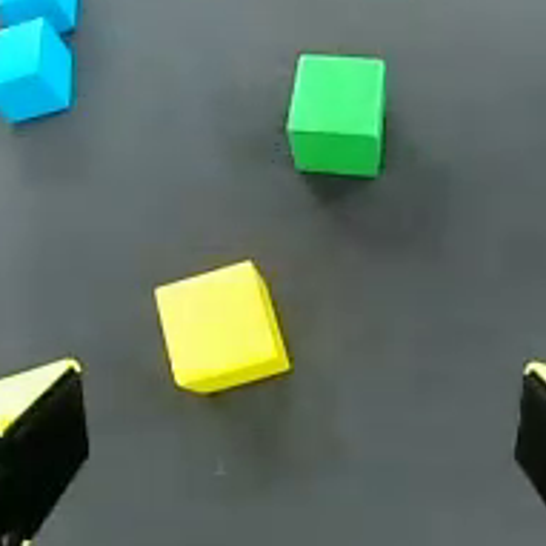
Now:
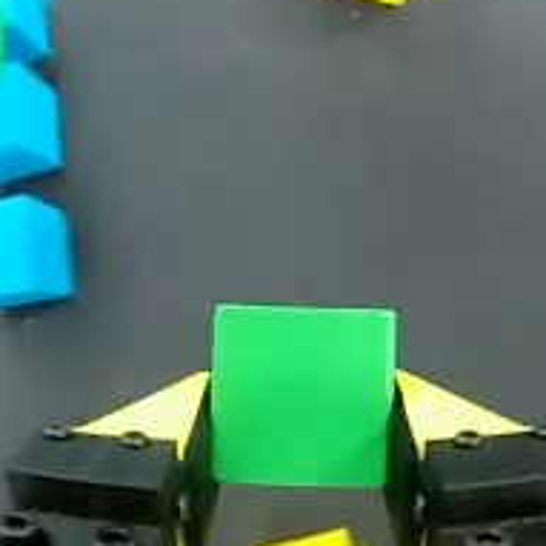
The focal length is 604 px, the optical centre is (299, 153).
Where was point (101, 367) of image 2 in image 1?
[83, 161]
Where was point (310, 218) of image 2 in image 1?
[257, 47]
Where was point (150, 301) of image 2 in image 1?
[129, 109]
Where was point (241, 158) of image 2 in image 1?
[210, 14]
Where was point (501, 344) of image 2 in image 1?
[410, 131]
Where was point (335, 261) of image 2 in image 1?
[274, 74]
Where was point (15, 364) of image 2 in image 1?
[14, 168]
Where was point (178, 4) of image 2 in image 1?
out of view
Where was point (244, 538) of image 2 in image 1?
hidden
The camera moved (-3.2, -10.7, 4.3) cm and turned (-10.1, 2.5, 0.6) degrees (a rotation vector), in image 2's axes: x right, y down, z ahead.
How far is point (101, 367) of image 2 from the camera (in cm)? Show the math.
Match in image 1: (83, 161)
Lens distortion: too large to triangulate
Estimated depth ≈ 18.3 cm
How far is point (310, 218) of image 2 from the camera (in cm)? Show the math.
Match in image 1: (257, 47)
Lens distortion: small
Corrected for the turn = (257, 47) rotated by (10.1, -2.5, -0.6) degrees = (226, -68)
Disparity in y = -68 - 218 = -286 px
Pixels from centre = -68 - 153 = -221 px
Depth = (focal length * move down - pixels from centre * move ahead) / disparity = (604 * (-10.7) - (-221) * 4.3) / (-286) = (-6462.8 - (-950.3)) / (-286) = -5512.5 / (-286) = 19.3 cm
